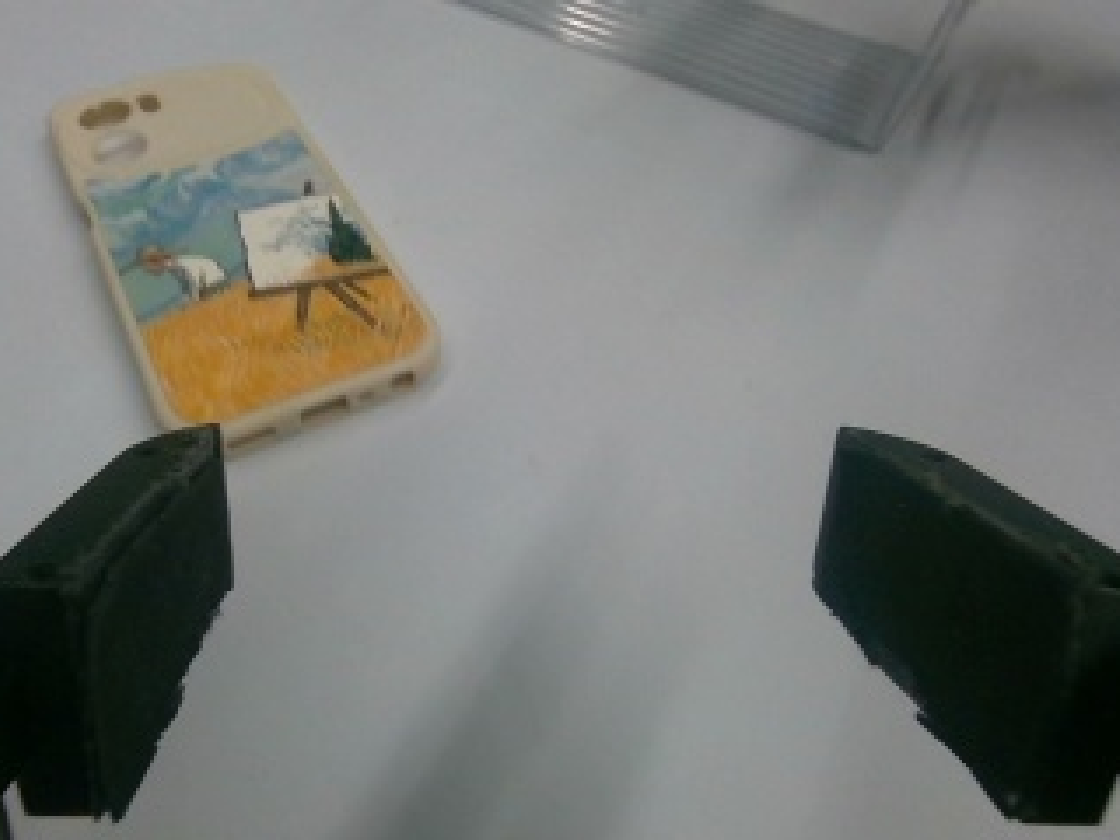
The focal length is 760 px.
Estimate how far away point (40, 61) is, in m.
0.304
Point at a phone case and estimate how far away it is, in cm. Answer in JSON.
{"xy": [281, 330], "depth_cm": 21.6}
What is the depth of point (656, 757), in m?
0.168
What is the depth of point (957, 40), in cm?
36.4
